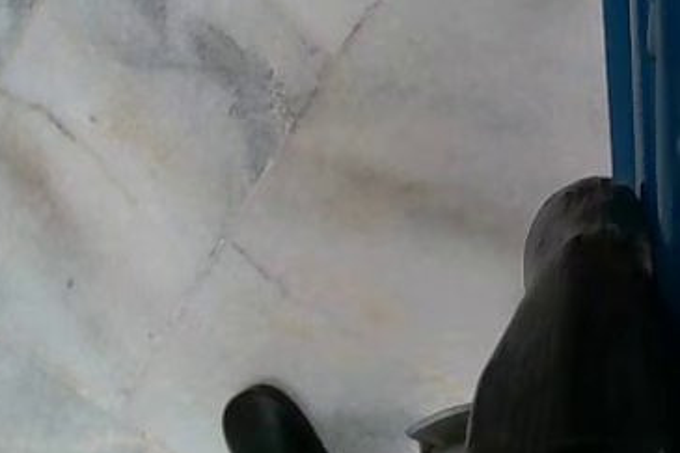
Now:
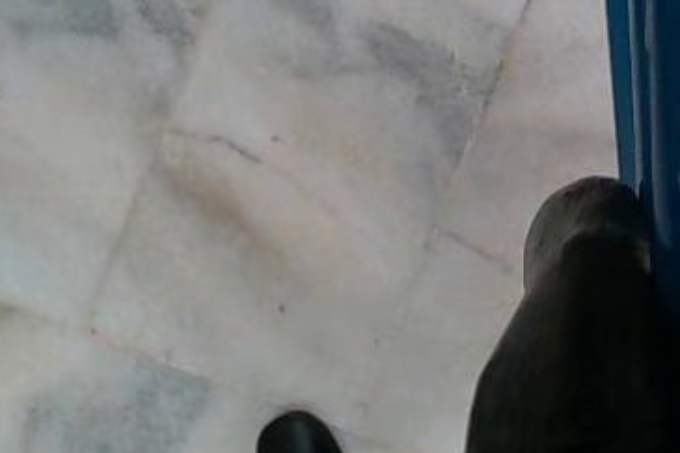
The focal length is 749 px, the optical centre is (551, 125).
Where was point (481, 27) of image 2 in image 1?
[304, 48]
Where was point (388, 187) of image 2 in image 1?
[188, 188]
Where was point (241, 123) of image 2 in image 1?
[62, 96]
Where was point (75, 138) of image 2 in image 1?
out of view
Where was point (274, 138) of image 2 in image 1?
[91, 118]
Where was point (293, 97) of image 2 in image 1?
[115, 81]
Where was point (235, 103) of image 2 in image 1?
[61, 75]
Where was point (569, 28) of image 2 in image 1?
[387, 67]
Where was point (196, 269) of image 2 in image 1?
out of view
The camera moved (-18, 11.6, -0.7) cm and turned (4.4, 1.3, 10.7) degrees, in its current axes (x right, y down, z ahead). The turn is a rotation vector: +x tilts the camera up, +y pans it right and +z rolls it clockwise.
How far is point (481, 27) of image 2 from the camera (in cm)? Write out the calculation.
Match in image 1: (304, 48)
Lens distortion: small
With the camera's turn undone = (304, 48) rotated by (-4.4, -1.3, -10.7) degrees = (281, 154)
Shift in x = 281 - 481 = -200 px
Pixels from centre = 281 - 551 = -270 px
Depth = (focal length * move right - pixels from centre * move ahead) / shift = (749 * (-18) - (-270) * (-0.7)) / (-200) = (-13482 - 189) / (-200) = -13671 / (-200) = 68.4 cm
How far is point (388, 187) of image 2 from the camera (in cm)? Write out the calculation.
Match in image 1: (188, 188)
Lens distortion: small
With the camera's turn undone = (188, 188) rotated by (-4.4, -1.3, -10.7) degrees = (186, 317)
Shift in x = 186 - 388 = -202 px
Pixels from centre = 186 - 551 = -365 px
Depth = (focal length * move right - pixels from centre * move ahead) / shift = (749 * (-18) - (-365) * (-0.7)) / (-202) = (-13482 - 255.5) / (-202) = -13737.5 / (-202) = 68.0 cm
